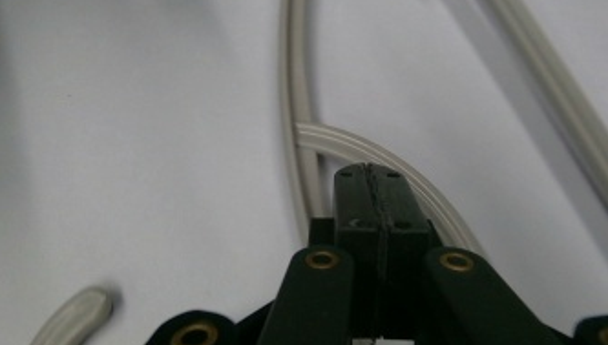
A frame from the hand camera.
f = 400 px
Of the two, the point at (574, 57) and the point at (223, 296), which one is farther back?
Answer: the point at (574, 57)
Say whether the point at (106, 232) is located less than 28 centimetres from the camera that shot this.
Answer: yep
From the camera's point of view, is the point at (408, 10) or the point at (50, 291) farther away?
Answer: the point at (408, 10)
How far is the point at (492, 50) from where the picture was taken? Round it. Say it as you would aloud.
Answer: fifteen centimetres
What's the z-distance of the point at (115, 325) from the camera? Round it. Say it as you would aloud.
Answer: twelve centimetres
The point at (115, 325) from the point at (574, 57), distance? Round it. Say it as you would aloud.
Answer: eighteen centimetres
